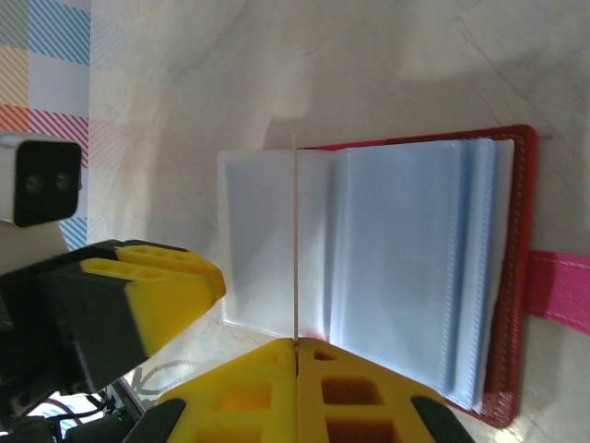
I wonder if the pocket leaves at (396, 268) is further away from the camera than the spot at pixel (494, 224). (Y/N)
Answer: Y
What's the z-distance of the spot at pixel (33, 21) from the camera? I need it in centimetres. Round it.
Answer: 56 centimetres
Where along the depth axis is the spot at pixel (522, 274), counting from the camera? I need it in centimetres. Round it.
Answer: 12 centimetres
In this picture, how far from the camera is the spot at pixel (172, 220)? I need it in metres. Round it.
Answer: 0.34 metres
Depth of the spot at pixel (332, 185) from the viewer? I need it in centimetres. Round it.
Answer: 17 centimetres
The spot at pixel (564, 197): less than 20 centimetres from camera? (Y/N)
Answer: Y
